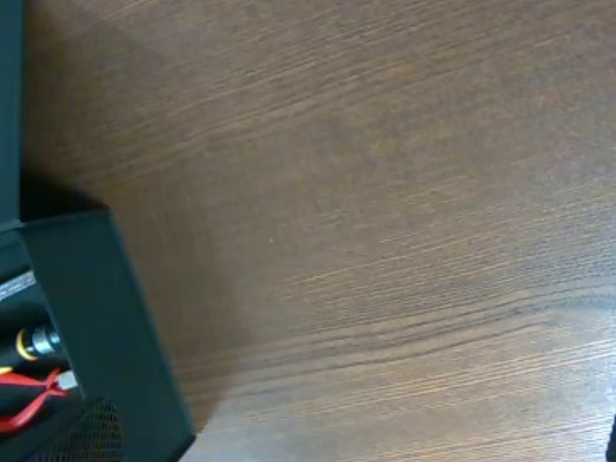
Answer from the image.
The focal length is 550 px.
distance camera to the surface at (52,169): 407 millimetres
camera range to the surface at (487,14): 310 millimetres
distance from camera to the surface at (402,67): 329 millimetres
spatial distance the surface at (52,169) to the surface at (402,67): 258 millimetres
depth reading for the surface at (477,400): 353 millimetres
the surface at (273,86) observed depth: 353 millimetres
